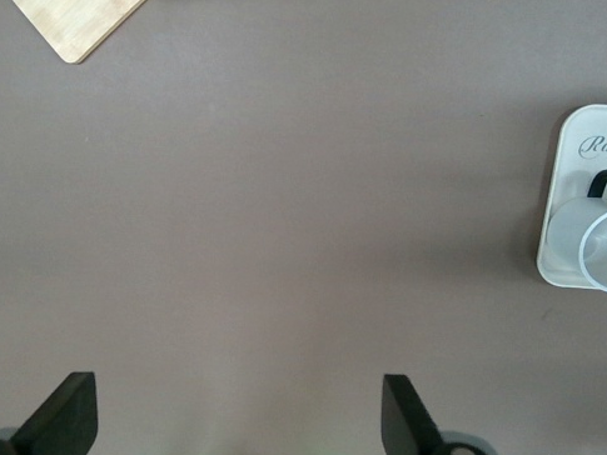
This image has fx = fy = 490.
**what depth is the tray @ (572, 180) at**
Maybe 59.8 cm.

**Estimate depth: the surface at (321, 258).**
About 62.6 cm from the camera.

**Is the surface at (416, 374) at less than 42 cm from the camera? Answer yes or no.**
no

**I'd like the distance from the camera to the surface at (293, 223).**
I'd estimate 61.5 cm.

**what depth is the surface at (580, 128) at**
It's about 58.4 cm away.

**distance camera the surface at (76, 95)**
58.0 cm or so.

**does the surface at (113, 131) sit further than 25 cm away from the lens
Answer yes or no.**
yes

